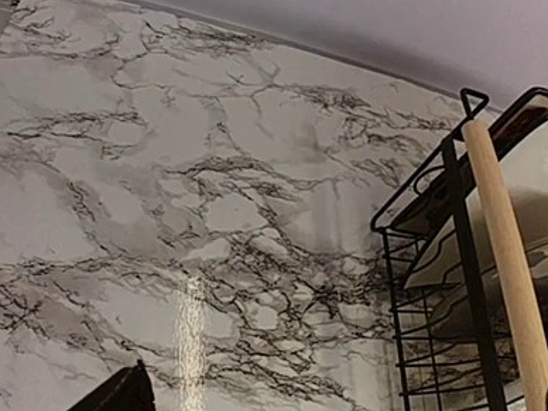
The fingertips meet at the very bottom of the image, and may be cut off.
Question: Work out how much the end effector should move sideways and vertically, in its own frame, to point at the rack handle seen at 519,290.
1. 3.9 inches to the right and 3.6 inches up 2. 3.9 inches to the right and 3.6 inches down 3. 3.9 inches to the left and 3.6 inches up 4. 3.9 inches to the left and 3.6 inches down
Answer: 2

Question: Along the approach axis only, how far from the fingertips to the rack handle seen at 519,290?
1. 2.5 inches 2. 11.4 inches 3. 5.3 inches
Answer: 3

